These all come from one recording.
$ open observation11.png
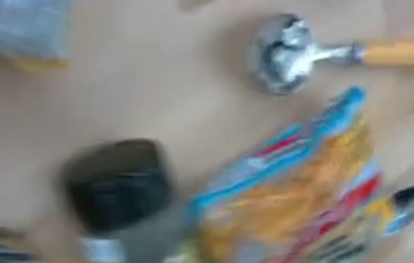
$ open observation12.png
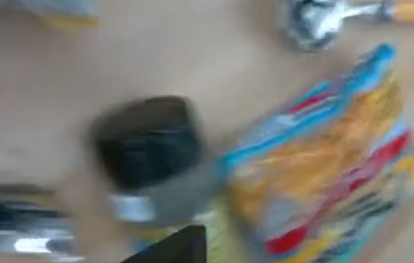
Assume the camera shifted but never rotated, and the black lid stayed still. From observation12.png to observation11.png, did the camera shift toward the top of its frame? Yes.
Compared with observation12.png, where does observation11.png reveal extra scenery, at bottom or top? Top.
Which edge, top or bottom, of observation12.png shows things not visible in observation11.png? Bottom.
